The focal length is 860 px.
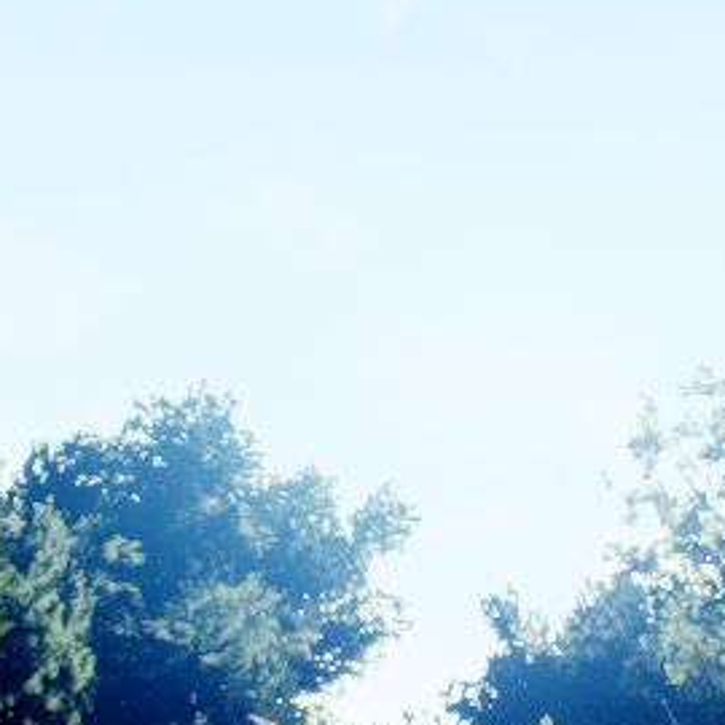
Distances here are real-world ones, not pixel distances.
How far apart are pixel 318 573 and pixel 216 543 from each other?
19.6 feet

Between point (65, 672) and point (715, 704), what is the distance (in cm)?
5386

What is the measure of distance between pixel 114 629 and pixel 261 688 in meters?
9.69

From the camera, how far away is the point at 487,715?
7949 cm

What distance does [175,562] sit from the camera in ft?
172

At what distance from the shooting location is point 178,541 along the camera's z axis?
161 ft

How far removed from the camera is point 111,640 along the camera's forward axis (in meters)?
46.2

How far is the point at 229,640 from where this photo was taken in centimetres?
4380

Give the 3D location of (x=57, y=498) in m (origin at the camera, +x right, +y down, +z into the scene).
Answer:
(-16.39, 7.41, 51.26)

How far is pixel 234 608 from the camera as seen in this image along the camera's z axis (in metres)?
41.0

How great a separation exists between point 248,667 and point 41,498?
709 inches

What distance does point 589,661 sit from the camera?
74724 mm

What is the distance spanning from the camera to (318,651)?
51240 millimetres

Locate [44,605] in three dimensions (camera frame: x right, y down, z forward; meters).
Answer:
(-14.12, 11.04, 42.71)

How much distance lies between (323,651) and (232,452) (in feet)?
41.4

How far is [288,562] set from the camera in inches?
2070

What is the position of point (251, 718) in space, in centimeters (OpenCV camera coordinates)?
(-362, 1248, 3195)
